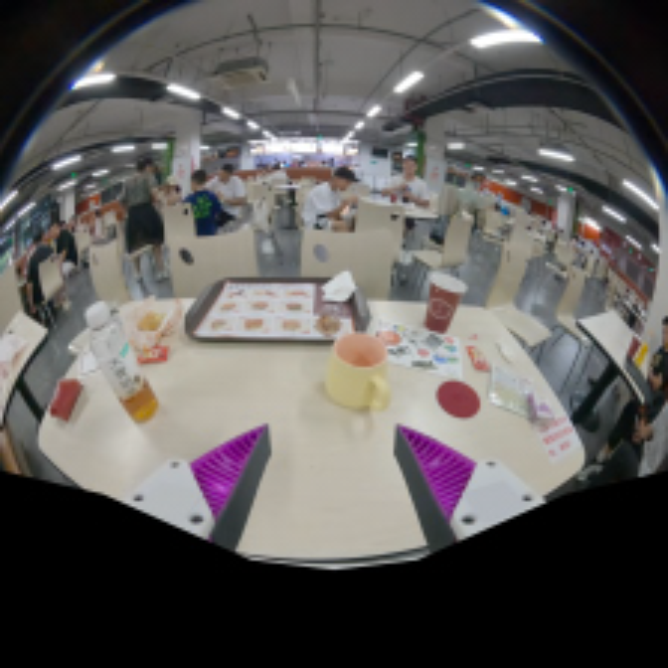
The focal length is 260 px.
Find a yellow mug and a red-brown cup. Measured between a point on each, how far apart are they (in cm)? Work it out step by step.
Yellow mug: at (359, 386), depth ≈ 37.3 cm
Red-brown cup: at (445, 293), depth ≈ 53.4 cm
Difference in the image plane ≈ 26.5 cm
Depth difference = 53.4 − 37.3 = 16.1 cm
Total distance = √(difference in the image plane² + depth difference²) = √(26.5² + 16.1²) = 31.0 cm
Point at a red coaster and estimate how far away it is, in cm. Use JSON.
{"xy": [457, 401], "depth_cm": 41.9}
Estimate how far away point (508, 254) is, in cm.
124.8
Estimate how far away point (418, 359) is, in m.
0.51
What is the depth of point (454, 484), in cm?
8.5
